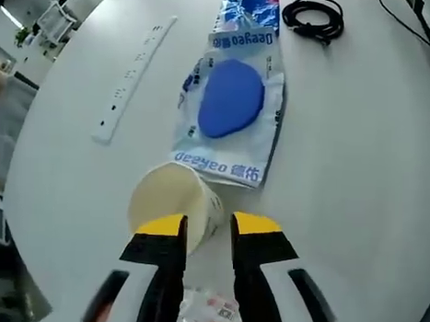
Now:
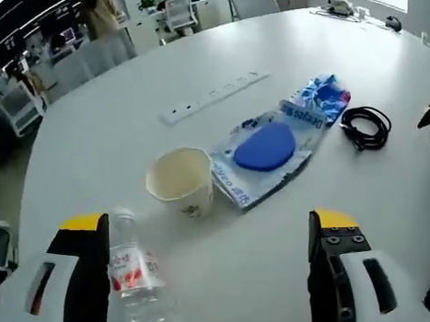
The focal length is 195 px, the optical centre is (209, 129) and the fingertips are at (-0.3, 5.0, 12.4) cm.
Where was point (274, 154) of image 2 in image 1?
[246, 98]
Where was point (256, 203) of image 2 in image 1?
[267, 169]
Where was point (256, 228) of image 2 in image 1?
[287, 195]
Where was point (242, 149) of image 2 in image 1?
[205, 116]
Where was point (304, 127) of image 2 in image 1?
[254, 50]
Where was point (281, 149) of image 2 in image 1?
[248, 88]
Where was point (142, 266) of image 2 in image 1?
out of view
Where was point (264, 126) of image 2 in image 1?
[210, 74]
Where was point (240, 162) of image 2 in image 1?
[215, 133]
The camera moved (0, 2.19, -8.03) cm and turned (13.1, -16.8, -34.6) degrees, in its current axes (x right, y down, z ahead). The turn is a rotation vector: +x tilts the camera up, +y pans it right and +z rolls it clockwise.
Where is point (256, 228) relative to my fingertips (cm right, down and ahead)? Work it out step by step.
In image 1: (287, 195)
Lens distortion: noticeable, but triangulation still works here
Corrected for the turn = (287, 195) rotated by (-13.1, 16.8, 34.6) degrees = (291, 328)
Parallax in y = 328 - 228 = 100 px
Pixels from centre = 328 - 129 = 199 px
Depth = (focal length * move down - pixels from centre * move ahead) / parallax = (195 * 2.19 - 199 * (-8.03)) / 100 = (427.05 - (-1597.97)) / 100 = 2025.02 / 100 = 20.3 cm
Right of the camera: about 5.5 cm
Down from the camera: about 11.7 cm
From the fingertips = (right, down, depth) - fingertips = (5.5, 11.7, 20.3) - (-0.3, 5.0, 12.4) = (5.8, 6.7, 7.9) cm
Would closing now pinch that exact spot? no
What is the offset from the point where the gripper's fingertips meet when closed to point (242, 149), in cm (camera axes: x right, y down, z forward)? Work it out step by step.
In image 1: (205, 116)
Lens distortion: small
Corrected for the turn = (205, 116) rotated by (-13.1, 16.8, 34.6) degrees = (255, 176)
Parallax in y = 176 - 149 = 27 px
Pixels from centre = 176 - 129 = 47 px
Depth = (focal length * move down - pixels from centre * move ahead) / parallax = (195 * 2.19 - 47 * (-8.03)) / 27 = (427.05 - (-377.41)) / 27 = 804.46 / 27 = 29.8 cm
Right of the camera: about 5.2 cm
Down from the camera: about 3.2 cm
From the fingertips = (right, down, depth) - fingertips = (5.2, 3.2, 29.8) - (-0.3, 5.0, 12.4) = (5.5, -1.8, 17.4) cm
Would closing now pinch that exact spot? no
